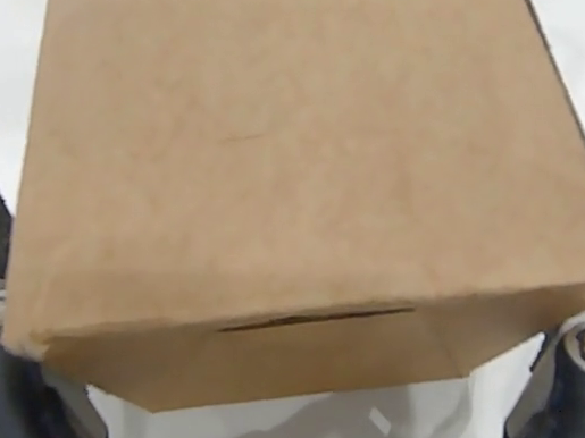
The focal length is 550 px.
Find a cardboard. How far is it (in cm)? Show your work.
Pixel: (311, 160)
Edge pixels: (30, 133), (580, 128)
Size in the image = √((580 - 30)² + (133 - 128)²) = 550 px
Actual size ≈ 8.1 cm
Depth = focal length × actual size / size in the image = 550 × 8.1 / 550 = 8.1 cm
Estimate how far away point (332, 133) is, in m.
0.078
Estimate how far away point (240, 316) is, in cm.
6.6
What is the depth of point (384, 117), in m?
0.080
